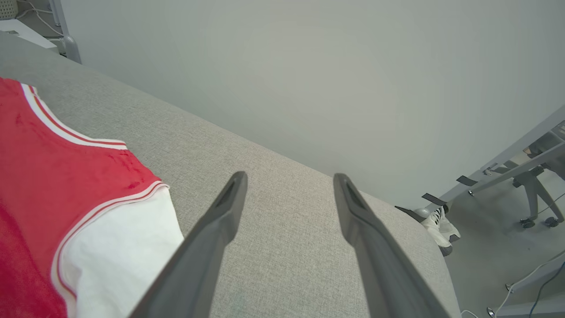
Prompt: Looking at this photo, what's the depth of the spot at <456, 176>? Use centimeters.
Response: Around 52.8 cm.

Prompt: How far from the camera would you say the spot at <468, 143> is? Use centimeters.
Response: Around 46.7 cm.

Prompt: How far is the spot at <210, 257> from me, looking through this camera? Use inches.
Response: Around 2.8 in.

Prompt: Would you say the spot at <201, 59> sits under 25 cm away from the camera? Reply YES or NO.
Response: NO.

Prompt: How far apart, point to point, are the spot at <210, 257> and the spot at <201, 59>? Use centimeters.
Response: Around 57.3 cm.

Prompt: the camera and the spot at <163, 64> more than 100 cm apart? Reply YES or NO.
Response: NO.

